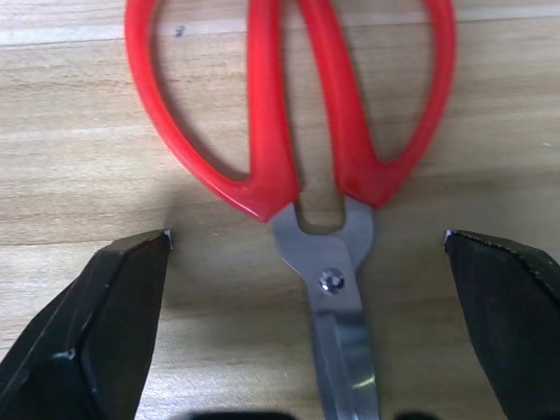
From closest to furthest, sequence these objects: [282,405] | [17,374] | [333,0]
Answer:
[17,374] < [282,405] < [333,0]

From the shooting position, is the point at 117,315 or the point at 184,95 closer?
the point at 117,315

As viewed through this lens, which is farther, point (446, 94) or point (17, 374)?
point (446, 94)

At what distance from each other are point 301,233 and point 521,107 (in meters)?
0.07

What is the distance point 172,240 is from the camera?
10.6 centimetres

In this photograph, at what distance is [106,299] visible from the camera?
6.7 cm

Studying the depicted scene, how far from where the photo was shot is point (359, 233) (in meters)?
0.10

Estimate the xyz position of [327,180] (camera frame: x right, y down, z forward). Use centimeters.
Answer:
(1.3, -0.8, 11.0)

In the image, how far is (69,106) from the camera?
0.11 metres

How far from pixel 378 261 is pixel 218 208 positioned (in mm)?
43

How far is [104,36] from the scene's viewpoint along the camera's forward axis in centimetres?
11.6

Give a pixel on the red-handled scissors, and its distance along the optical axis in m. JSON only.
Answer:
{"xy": [297, 103], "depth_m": 0.113}

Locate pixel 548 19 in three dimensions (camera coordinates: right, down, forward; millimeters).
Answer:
(81, -58, 122)

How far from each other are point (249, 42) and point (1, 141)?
0.240 feet

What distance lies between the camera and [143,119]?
0.11 metres

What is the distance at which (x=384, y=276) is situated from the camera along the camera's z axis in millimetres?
104

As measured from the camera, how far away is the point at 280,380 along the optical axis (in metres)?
0.10

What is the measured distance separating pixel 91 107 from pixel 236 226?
0.05 m
